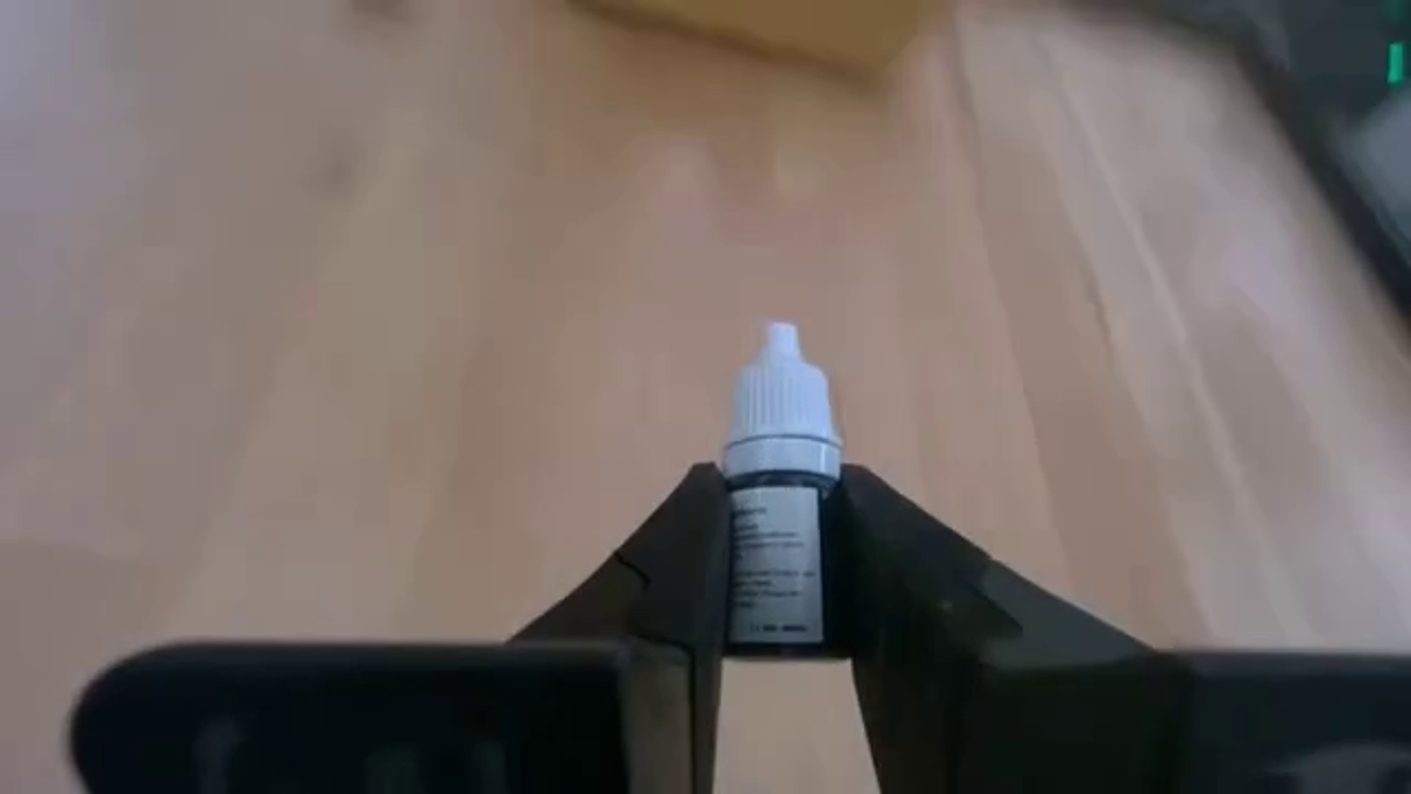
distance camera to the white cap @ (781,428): 9.8 cm
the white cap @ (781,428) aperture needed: 1.3 cm
